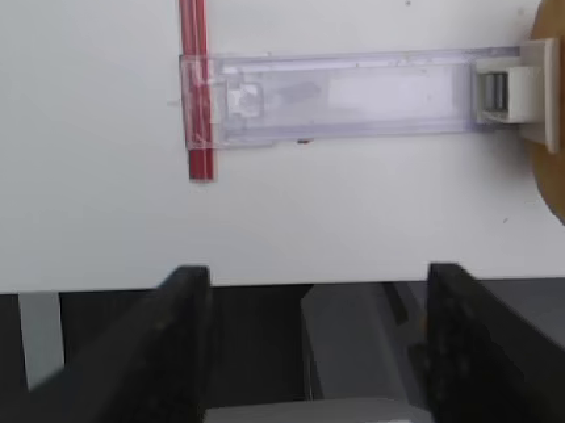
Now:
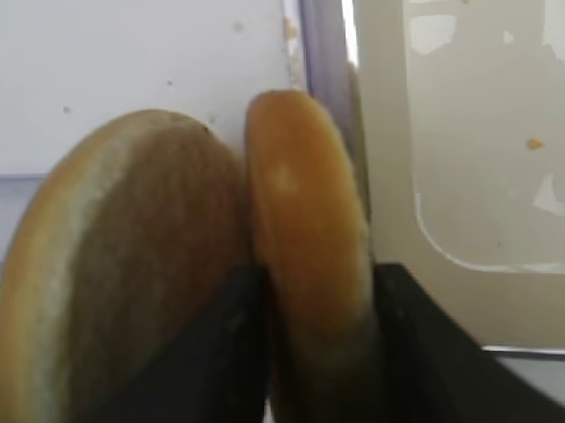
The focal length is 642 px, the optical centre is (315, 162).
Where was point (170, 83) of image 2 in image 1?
out of view
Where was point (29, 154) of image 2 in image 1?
[371, 37]
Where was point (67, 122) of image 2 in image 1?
[408, 13]
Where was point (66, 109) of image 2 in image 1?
[409, 3]
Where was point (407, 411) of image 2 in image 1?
on the gripper
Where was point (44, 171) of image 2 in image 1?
[380, 51]
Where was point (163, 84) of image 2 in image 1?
out of view
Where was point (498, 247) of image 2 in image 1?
out of view
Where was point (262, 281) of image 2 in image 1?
on the gripper
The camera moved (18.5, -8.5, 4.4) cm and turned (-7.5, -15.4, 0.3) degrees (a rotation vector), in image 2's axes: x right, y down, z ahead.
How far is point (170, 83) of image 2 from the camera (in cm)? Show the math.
Match in image 1: out of view, so can't triangulate
Estimated depth ≈ 18.7 cm
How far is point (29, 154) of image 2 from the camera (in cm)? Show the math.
Match in image 1: (371, 37)
Lens distortion: small
Without the rotation = (371, 37) rotated by (7.5, 15.4, -0.3) degrees = (558, -66)
Shift in x = 558 - 29 = 529 px
Pixels from centre = 558 - 315 = 243 px
Depth = (focal length × move right - pixels from centre × move ahead) / shift = (642 × 18.5 - 243 × 4.4) / 529 = (11877 - 1069.2) / 529 = 10807.8 / 529 = 20.4 cm
